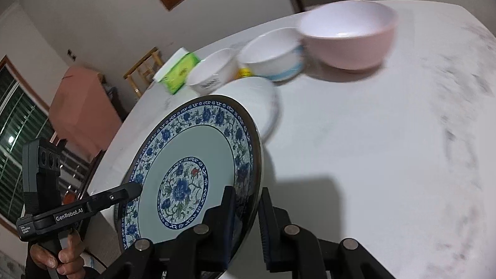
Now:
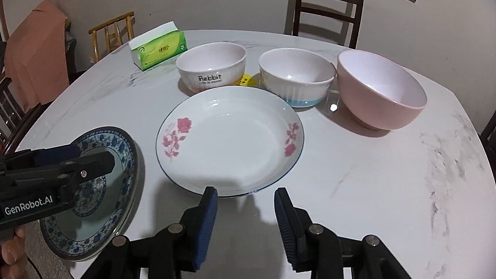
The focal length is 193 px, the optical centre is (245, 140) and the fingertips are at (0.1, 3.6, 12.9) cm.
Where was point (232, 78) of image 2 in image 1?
[229, 75]
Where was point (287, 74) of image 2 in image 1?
[264, 57]
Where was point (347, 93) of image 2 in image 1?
[316, 50]
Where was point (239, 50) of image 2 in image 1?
[226, 53]
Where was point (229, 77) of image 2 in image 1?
[226, 76]
